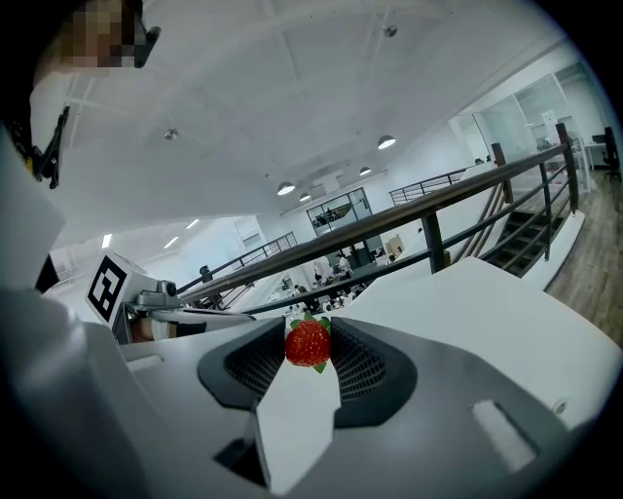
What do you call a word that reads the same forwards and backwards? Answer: It is called a palindrome.
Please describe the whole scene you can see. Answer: Through a round wide-angle view, a gripper holds a strawberry near a white surface, with a black-and-white square marker off to the left. Beyond it, a dark railing runs beside a staircase on an upper level, with a busy work area below. The space has a pale ceiling with hanging lamps, and there is a wooden-looking floor and glass panels on the right.
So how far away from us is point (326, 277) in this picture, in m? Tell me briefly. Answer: The camera is 6.81 m from point (326, 277).
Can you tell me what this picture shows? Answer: A gripper with dark, textured fingers is holding a red strawberry in front of a railing that overlooks an indoor workspace.
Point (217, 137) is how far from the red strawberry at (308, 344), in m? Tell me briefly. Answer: Roughly 3.74 m.
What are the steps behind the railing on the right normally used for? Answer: Walking between floors
